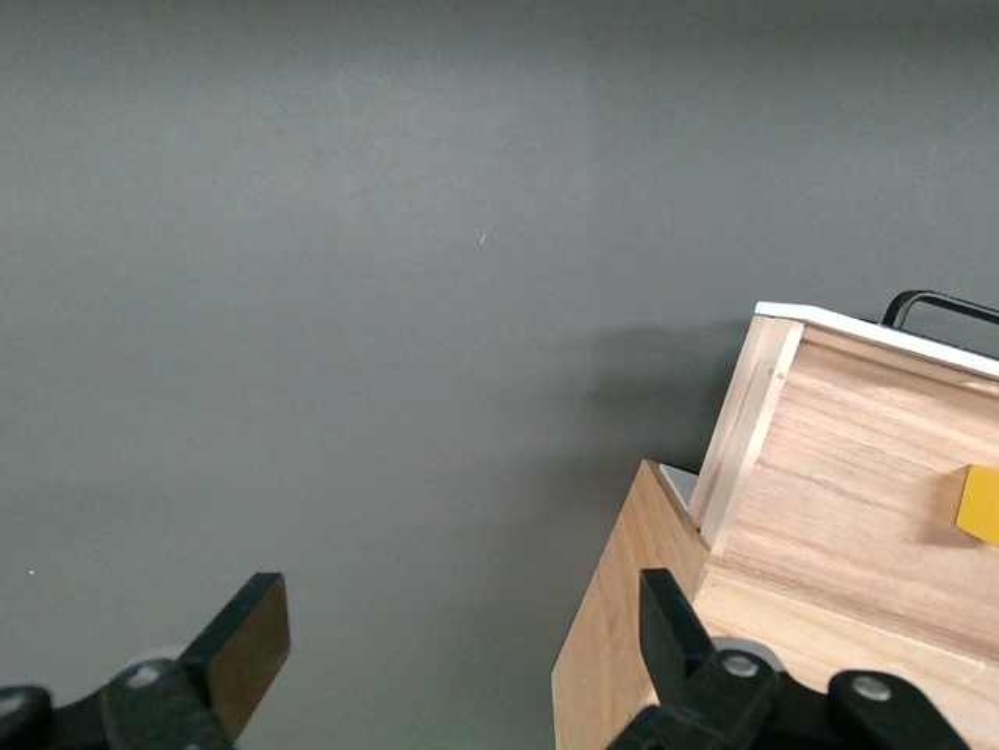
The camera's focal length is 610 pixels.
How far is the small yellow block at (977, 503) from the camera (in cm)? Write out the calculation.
Real size ≈ 5.2 cm
Edges: (977, 466), (977, 536)
Size in pixels = 536 - 466 = 70 px
Depth = focal length × real size / size in pixels = 610 × 5.2 / 70 = 45.3 cm
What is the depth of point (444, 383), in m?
0.571
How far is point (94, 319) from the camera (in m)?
0.567
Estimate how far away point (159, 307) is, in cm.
56.3
